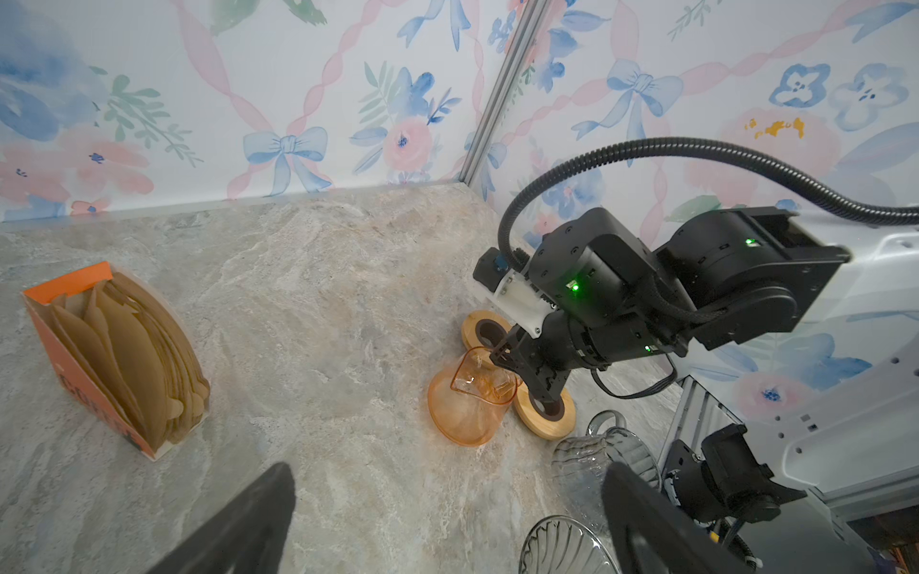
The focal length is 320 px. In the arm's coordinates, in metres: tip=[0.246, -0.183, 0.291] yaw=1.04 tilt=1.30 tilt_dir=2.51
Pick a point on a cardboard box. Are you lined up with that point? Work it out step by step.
Cardboard box: pixel (78, 281)
Where the gripper would land, going straight down: below the picture
Gap right in the picture ≈ -0.253 m
Gap up in the picture ≈ 0.161 m
Picture right, in the arm's axes = (cos(yaw), sin(yaw)) = (cos(1.04), sin(1.04)) = (0.506, 0.862)
Picture up, in the arm's axes = (-sin(yaw), cos(yaw)) = (-0.862, 0.506)
Move = gap right × picture right + gap up × picture up = -0.253 × (0.506, 0.862) + 0.161 × (-0.862, 0.506) = (-0.267, -0.137) m
Goal = tip + move = (0.246, -0.183) + (-0.267, -0.137) = (-0.021, -0.320) m
Distance to move = √((-0.267)² + (-0.137)²) = 0.300 m
Lined up (within 0.02 m)? 0.300 ≥ 0.02, so no
